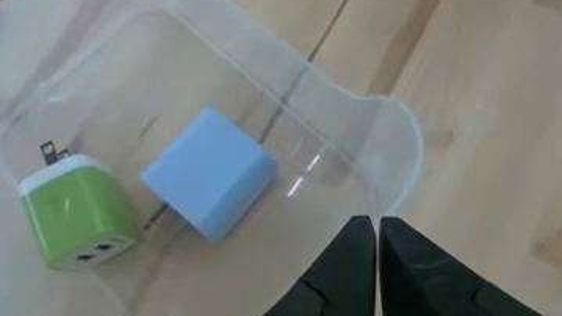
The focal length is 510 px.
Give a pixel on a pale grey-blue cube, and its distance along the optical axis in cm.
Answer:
(210, 171), 21.6 cm

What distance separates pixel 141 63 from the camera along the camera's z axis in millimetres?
273

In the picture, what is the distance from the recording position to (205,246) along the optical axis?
23.8 centimetres

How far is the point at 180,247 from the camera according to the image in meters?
0.240

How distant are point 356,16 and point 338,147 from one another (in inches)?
2.89

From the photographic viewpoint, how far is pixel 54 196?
216 millimetres

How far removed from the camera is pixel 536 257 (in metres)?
0.213

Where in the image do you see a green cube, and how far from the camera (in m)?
[75,211], 0.213 m

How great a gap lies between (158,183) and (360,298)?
0.530ft

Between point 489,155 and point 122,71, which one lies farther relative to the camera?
point 122,71

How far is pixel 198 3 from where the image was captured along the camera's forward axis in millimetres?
280

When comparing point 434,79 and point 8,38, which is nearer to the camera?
point 434,79

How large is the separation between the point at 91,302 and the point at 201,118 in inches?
3.85

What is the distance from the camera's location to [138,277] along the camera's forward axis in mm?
239

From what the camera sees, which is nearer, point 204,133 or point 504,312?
point 504,312

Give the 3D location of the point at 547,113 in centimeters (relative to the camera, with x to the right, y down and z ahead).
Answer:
(12.8, -2.1, 23.2)

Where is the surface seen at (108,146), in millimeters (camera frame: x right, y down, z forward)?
(-85, -6, 262)

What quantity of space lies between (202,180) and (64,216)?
56 millimetres

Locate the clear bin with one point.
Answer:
(251,49)

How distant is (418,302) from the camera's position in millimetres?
72
